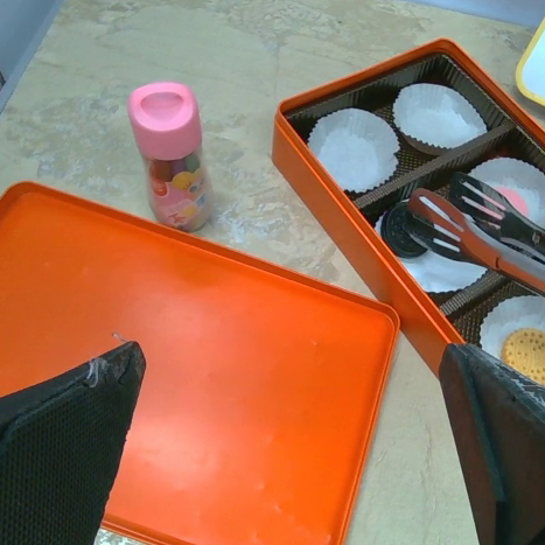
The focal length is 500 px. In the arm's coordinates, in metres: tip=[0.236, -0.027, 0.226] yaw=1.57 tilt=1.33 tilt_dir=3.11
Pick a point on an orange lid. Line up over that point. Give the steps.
Orange lid: at (69, 277)
Spot straight below the gripper: (276, 460)
Gap right in the image: about -0.160 m
Gap up in the image: about 0.124 m
Image right, in the arm's axes = (cos(yaw), sin(yaw)) = (cos(1.57), sin(1.57)) = (0.001, 1.000)
Image up, in the arm's axes = (-sin(yaw), cos(yaw)) = (-1.000, 0.001)
Move = gap right * image right + gap up * image up = -0.160 * (0.001, 1.000) + 0.124 * (-1.000, 0.001) = (-0.124, -0.160) m
New position = tip + move = (0.236, -0.027) + (-0.124, -0.160) = (0.112, -0.187) m
Distance to move = sqrt((-0.124)^2 + (-0.160)^2) = 0.202 m
Lined up before the move (within 0.02 m)? 0.202 >= 0.02, so no
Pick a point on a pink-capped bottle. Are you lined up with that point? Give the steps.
Pink-capped bottle: at (162, 106)
Spot straight below the gripper: (276, 460)
Gap right in the image: about -0.083 m
Gap up in the image: about 0.183 m
Image right, in the arm's axes = (cos(yaw), sin(yaw)) = (cos(1.57), sin(1.57)) = (0.001, 1.000)
Image up, in the arm's axes = (-sin(yaw), cos(yaw)) = (-1.000, 0.001)
Move = gap right * image right + gap up * image up = -0.083 * (0.001, 1.000) + 0.183 * (-1.000, 0.001) = (-0.183, -0.083) m
New position = tip + move = (0.236, -0.027) + (-0.183, -0.083) = (0.053, -0.110) m
Distance to move = sqrt((-0.183)^2 + (-0.083)^2) = 0.201 m
Lined up (within 0.02 m)? 0.201 >= 0.02, so no
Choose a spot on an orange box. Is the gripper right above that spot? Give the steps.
Orange box: at (440, 322)
Spot straight below the gripper: (276, 460)
Gap right in the image: about 0.104 m
Gap up in the image: about 0.082 m
Image right, in the arm's axes = (cos(yaw), sin(yaw)) = (cos(1.57), sin(1.57)) = (0.001, 1.000)
Image up, in the arm's axes = (-sin(yaw), cos(yaw)) = (-1.000, 0.001)
Move = gap right * image right + gap up * image up = 0.104 * (0.001, 1.000) + 0.082 * (-1.000, 0.001) = (-0.082, 0.104) m
New position = tip + move = (0.236, -0.027) + (-0.082, 0.104) = (0.154, 0.077) m
Distance to move = sqrt((-0.082)^2 + 0.104^2) = 0.132 m
Lined up (within 0.02 m)? 0.132 >= 0.02, so no
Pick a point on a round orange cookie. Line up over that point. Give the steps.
Round orange cookie: at (530, 349)
Spot straight below the gripper: (276, 460)
Gap right in the image: about 0.190 m
Gap up in the image: about 0.081 m
Image right, in the arm's axes = (cos(yaw), sin(yaw)) = (cos(1.57), sin(1.57)) = (0.001, 1.000)
Image up, in the arm's axes = (-sin(yaw), cos(yaw)) = (-1.000, 0.001)
Move = gap right * image right + gap up * image up = 0.190 * (0.001, 1.000) + 0.081 * (-1.000, 0.001) = (-0.081, 0.190) m
New position = tip + move = (0.236, -0.027) + (-0.081, 0.190) = (0.155, 0.163) m
Distance to move = sqrt((-0.081)^2 + 0.190^2) = 0.207 m
Lined up before the move (within 0.02 m)? 0.207 >= 0.02, so no
